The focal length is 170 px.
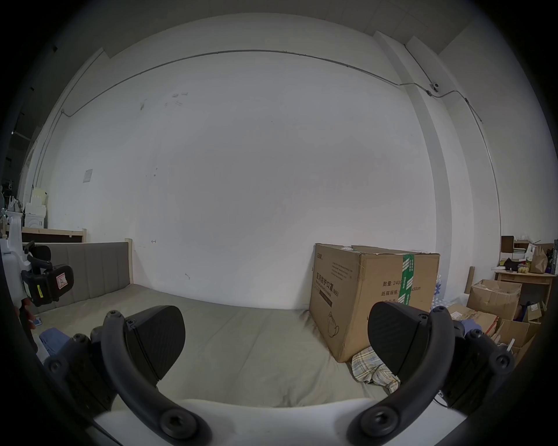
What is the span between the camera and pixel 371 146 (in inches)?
48.40

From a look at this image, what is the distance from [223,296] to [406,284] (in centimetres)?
112.7

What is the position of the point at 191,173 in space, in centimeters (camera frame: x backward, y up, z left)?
(-112.0, 38.3, 67.8)

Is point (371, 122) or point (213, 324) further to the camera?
point (371, 122)

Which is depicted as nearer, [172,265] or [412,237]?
[172,265]

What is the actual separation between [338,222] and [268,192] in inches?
21.97

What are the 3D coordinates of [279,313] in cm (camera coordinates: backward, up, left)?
(-101.5, -61.2, -0.4)

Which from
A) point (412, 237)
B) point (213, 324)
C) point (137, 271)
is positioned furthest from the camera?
point (412, 237)

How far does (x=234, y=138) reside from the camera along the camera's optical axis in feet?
3.80

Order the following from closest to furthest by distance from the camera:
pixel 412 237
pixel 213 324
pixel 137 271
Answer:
pixel 213 324
pixel 137 271
pixel 412 237

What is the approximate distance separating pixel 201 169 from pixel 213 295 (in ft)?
3.11

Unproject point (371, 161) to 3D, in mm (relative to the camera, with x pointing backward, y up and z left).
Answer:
(-1221, 541, -799)

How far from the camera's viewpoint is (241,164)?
1.15 metres

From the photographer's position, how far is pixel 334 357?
552 millimetres

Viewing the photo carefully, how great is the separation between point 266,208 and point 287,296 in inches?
25.52

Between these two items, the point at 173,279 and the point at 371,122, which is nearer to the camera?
the point at 173,279

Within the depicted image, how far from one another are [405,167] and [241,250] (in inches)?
65.68

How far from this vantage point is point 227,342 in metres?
0.63

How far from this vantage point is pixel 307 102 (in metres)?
1.22

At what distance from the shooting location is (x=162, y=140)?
1.11 m

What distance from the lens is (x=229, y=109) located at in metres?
1.17

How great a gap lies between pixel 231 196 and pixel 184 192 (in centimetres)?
38.4

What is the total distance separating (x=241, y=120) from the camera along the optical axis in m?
1.17
